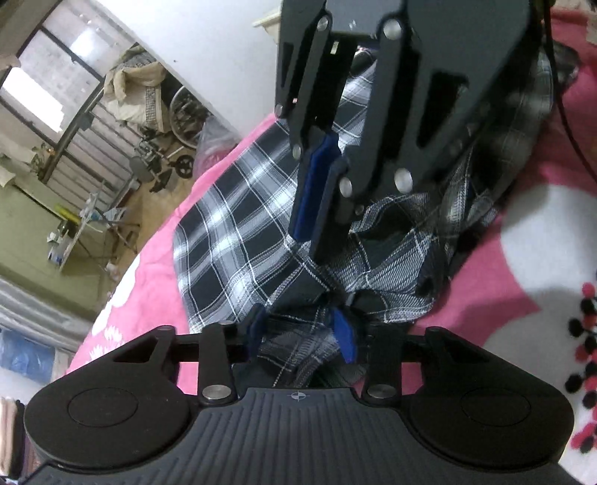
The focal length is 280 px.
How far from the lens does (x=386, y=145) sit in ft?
0.276

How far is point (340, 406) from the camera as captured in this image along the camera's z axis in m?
0.055

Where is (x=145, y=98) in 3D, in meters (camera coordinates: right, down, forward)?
(-0.799, -0.760, 1.135)

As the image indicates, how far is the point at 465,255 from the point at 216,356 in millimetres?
136

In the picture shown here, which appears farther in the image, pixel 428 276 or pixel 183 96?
pixel 183 96

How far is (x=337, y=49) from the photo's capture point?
98 mm

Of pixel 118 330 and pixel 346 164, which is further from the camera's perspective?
pixel 118 330

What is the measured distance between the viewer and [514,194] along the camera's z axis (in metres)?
0.132

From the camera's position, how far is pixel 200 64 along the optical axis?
94.9cm

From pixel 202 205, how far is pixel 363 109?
0.194 metres

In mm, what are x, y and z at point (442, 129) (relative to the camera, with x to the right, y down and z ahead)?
(39, -32, 65)

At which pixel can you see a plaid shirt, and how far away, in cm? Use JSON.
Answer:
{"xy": [239, 239], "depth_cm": 22.8}

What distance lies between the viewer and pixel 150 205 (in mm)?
2003

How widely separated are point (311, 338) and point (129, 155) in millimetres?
3002

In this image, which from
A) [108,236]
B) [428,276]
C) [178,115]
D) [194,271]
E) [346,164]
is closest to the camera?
[346,164]

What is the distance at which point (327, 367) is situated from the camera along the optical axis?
140 millimetres

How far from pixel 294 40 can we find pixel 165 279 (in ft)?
0.904

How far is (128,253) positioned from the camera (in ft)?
5.955
